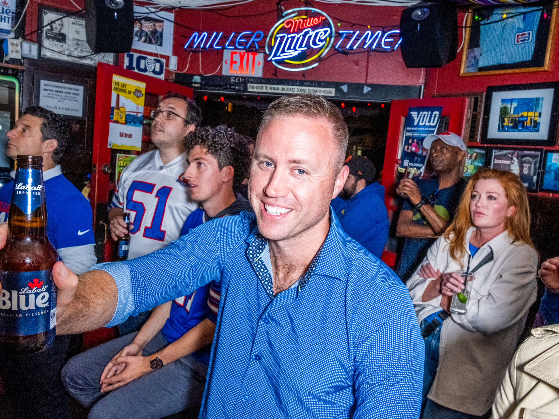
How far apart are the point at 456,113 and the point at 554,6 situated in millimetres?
1150

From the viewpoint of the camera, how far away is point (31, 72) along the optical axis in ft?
13.3

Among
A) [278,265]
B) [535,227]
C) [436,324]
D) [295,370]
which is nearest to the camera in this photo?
[295,370]

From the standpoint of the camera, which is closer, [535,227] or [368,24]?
[535,227]

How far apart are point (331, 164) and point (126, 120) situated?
11.7 ft

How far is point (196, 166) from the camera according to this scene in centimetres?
234

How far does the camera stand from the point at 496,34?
13.0ft

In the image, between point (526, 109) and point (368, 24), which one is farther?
point (368, 24)

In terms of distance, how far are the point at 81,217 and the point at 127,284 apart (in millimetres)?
1244

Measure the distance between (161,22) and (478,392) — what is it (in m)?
5.00

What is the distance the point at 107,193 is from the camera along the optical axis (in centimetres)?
409

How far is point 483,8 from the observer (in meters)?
4.04

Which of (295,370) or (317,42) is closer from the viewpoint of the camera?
(295,370)

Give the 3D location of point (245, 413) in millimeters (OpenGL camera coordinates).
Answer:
(-99, -604, -1186)

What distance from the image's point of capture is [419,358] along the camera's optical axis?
3.48 feet

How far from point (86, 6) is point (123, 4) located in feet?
1.28

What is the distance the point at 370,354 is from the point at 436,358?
1.16 metres

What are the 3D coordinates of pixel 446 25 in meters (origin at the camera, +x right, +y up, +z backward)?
(1.48, 1.63, -3.59)

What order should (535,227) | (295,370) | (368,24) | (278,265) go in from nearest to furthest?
(295,370) < (278,265) < (535,227) < (368,24)

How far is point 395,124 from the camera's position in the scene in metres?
4.52

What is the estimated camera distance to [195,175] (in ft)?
7.65

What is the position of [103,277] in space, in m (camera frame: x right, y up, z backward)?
(-0.49, -0.19, -1.10)

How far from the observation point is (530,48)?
12.3 feet
